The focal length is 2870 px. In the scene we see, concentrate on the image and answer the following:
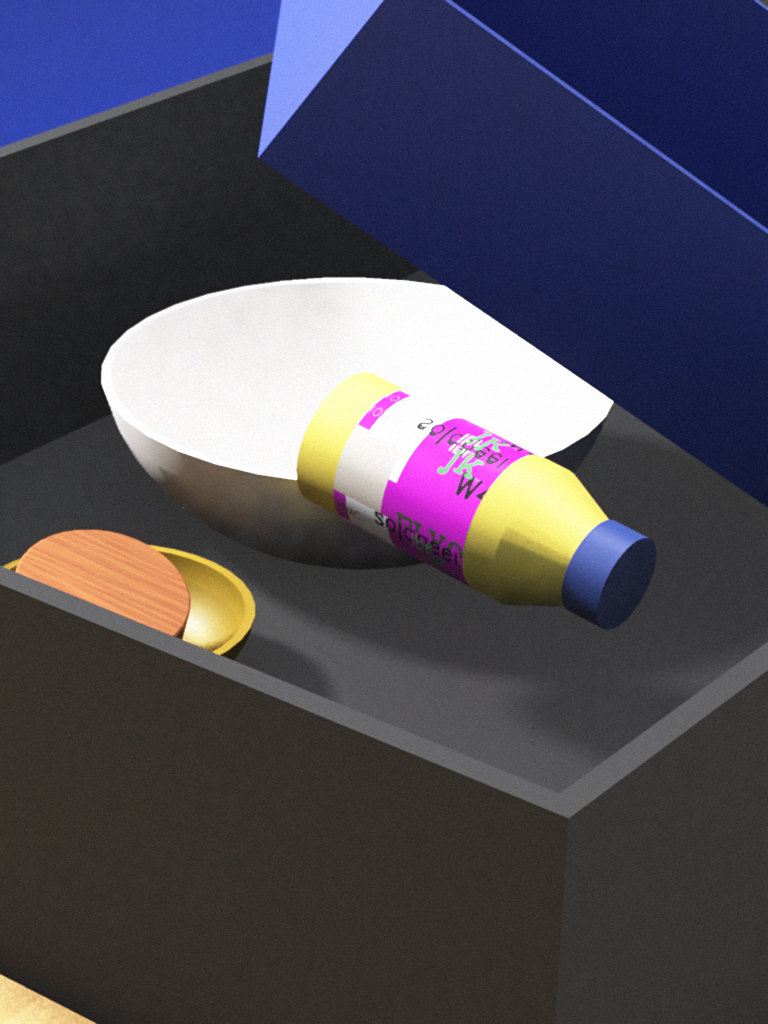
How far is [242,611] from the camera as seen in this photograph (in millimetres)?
907

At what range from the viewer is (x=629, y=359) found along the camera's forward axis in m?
0.853

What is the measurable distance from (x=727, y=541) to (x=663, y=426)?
153 millimetres

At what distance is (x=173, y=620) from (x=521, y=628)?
4.98 inches

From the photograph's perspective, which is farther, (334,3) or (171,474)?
(171,474)

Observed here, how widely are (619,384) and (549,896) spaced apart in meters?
0.256

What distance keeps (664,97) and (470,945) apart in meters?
0.459

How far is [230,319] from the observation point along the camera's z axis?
3.467 ft

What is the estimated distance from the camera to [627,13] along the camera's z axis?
1.017 metres

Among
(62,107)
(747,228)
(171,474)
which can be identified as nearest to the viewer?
(747,228)

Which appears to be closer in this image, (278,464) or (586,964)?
(586,964)

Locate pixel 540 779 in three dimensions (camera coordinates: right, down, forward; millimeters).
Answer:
(47, 80, 862)

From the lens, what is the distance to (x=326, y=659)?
92.4 centimetres

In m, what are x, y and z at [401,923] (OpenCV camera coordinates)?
(0.004, 0.096, 0.668)

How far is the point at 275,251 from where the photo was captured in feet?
3.761

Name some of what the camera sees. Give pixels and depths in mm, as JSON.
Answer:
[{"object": "bottle", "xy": [469, 503], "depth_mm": 847}]

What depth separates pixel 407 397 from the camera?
2.879 ft

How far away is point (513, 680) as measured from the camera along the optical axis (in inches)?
36.04
